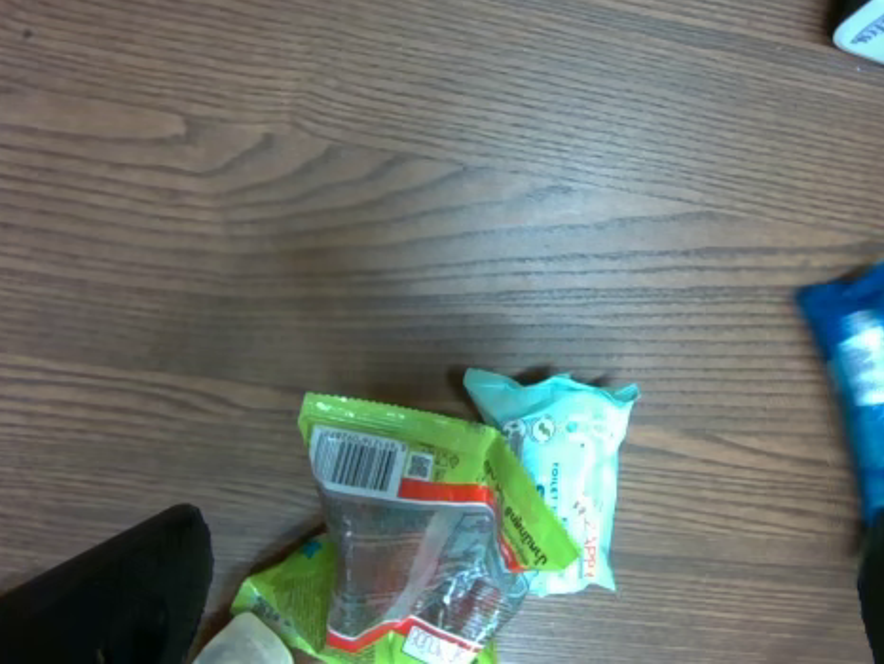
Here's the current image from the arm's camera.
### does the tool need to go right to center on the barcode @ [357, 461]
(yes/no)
no

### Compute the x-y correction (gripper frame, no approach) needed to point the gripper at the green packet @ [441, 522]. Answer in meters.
left 0.036 m and down 0.118 m

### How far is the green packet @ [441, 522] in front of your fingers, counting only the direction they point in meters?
0.126 m

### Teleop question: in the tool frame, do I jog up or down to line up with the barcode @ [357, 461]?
down

